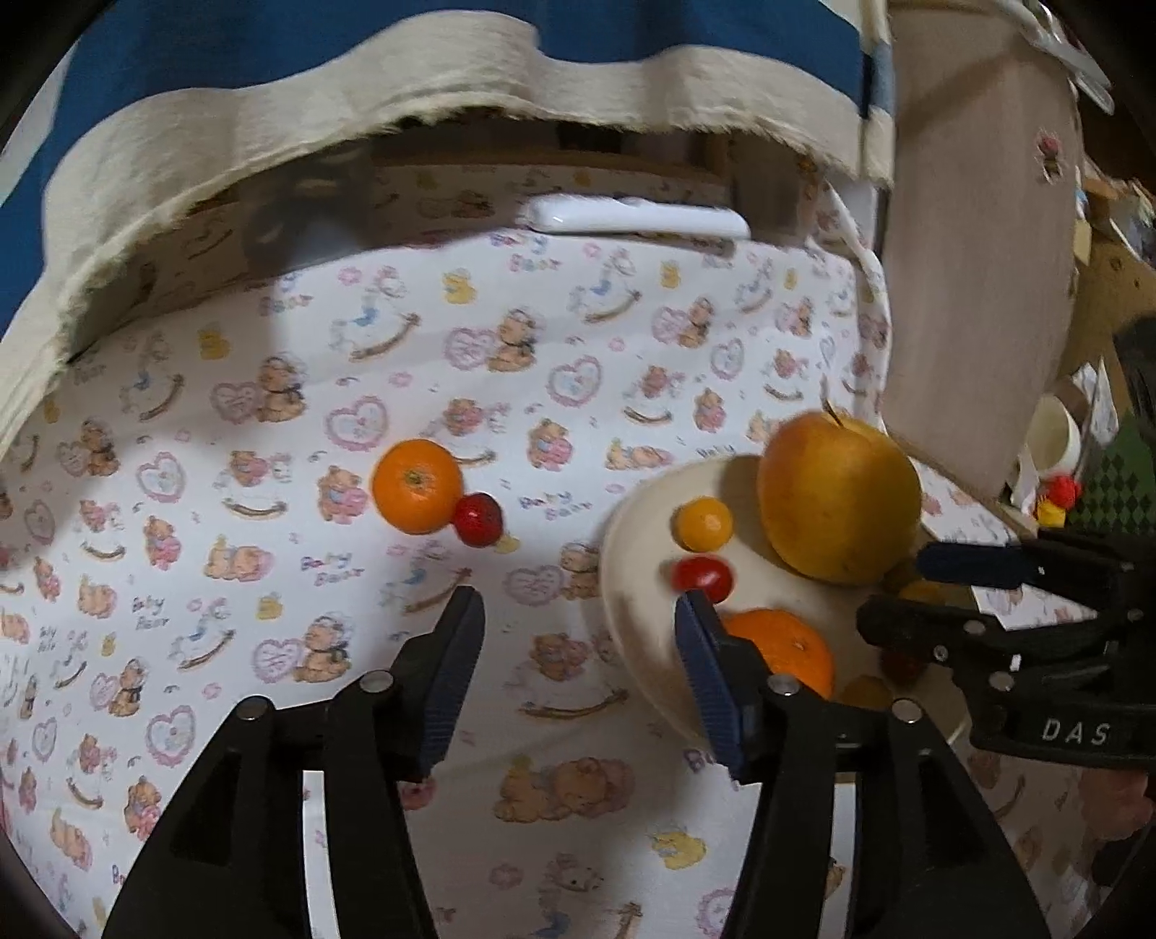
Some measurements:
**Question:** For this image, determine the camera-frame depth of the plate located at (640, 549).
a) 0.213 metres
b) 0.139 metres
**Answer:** a

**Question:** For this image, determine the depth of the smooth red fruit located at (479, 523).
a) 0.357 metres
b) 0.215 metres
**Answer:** b

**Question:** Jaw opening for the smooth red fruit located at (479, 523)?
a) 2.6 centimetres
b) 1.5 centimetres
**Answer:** a

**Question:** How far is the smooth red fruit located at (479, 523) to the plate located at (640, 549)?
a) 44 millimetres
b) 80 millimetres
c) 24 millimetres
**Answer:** b

